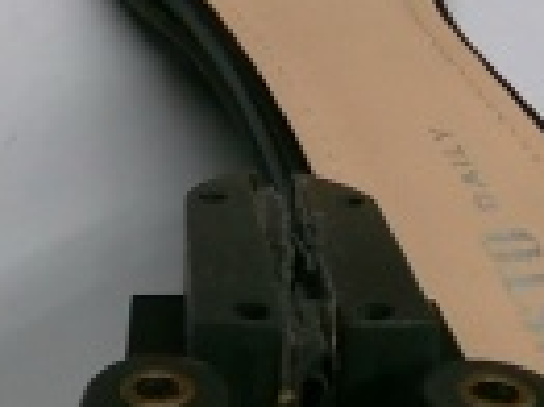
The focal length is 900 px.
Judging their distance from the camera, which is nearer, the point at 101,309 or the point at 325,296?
the point at 325,296

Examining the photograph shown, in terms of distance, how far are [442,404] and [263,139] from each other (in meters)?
0.070

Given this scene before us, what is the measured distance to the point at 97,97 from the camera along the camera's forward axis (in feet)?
0.532

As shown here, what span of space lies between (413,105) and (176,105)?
0.144ft

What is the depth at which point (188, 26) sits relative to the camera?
157mm

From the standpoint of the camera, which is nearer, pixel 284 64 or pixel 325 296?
pixel 325 296

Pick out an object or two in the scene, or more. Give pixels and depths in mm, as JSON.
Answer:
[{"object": "tan-soled sandal", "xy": [359, 22], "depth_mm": 168}]

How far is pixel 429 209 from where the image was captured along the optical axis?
0.424ft

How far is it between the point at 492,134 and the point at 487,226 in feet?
0.082

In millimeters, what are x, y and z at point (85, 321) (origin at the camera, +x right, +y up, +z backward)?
(-30, -19, -143)

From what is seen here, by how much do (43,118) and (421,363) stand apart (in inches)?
3.82

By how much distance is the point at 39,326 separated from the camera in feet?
0.459

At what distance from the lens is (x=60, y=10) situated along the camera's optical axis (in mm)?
168

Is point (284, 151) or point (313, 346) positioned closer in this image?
point (313, 346)

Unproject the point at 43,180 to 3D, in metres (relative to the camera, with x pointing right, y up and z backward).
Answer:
(-0.039, 0.004, -0.151)

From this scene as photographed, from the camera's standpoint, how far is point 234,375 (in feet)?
0.267

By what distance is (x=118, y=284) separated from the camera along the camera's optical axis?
147 millimetres

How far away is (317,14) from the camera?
6.61 inches
